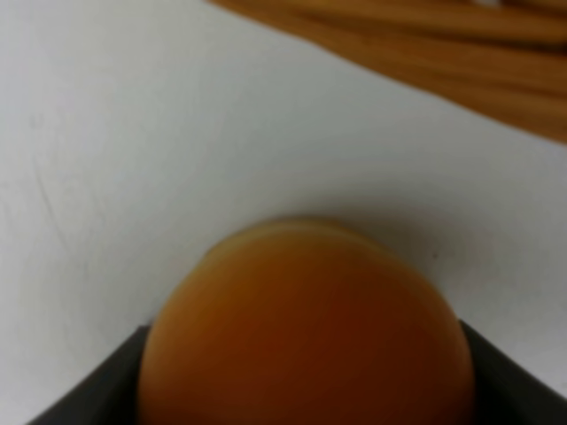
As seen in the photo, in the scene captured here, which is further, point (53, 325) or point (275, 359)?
point (53, 325)

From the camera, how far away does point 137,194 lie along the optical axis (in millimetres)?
109

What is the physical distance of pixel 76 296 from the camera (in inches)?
4.49

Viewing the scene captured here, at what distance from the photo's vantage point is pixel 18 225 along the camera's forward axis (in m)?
0.11

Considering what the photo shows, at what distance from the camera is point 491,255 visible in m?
0.12

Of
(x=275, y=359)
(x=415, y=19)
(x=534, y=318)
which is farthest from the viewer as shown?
(x=534, y=318)

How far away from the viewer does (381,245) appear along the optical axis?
0.12 metres

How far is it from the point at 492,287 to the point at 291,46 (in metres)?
0.07

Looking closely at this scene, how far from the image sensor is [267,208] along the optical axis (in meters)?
0.11

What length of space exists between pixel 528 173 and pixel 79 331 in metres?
0.10

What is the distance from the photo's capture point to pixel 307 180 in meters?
0.11

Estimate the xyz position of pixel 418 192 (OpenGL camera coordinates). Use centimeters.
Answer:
(2.9, 0.5, -11.6)

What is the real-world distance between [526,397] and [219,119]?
3.09 inches

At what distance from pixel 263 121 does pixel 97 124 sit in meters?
0.03

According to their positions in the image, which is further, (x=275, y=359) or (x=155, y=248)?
(x=155, y=248)

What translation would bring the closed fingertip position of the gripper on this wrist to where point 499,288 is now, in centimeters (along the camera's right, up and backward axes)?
(4.5, 1.4, -0.4)

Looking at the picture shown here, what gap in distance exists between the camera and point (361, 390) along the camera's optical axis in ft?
0.27

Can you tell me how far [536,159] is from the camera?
4.59 inches

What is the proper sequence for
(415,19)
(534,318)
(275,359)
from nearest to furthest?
(275,359) → (415,19) → (534,318)

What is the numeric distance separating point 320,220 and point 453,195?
0.03 metres

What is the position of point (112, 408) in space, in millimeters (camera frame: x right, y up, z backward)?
(-30, -34, -95)

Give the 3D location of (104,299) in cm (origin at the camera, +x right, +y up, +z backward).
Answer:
(-3.8, -1.8, -11.5)

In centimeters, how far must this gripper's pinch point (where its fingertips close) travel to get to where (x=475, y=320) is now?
4.1

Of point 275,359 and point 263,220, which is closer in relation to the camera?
point 275,359

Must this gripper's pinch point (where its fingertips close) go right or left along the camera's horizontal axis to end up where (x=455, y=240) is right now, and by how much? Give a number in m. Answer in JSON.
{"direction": "right", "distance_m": 0.034}
